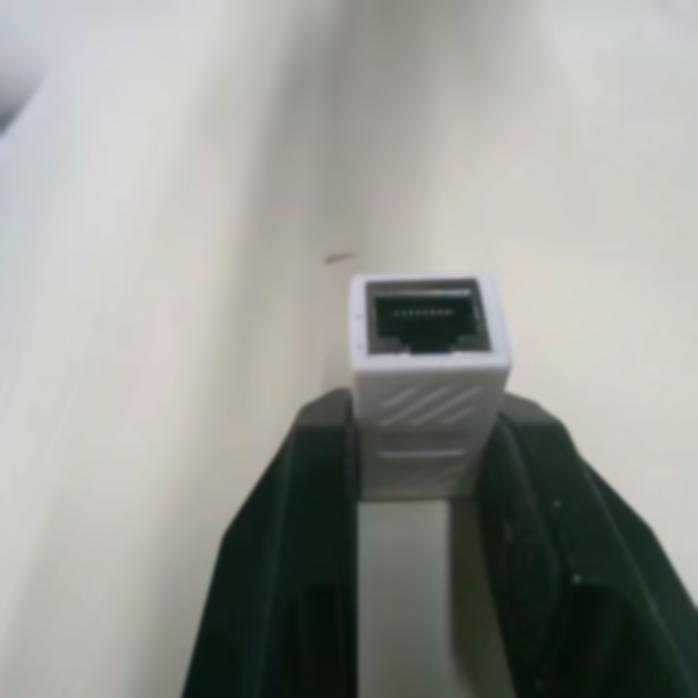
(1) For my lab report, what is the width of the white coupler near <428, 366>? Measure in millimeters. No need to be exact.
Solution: 20mm
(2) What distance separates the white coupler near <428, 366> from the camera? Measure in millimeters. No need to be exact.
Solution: 72mm
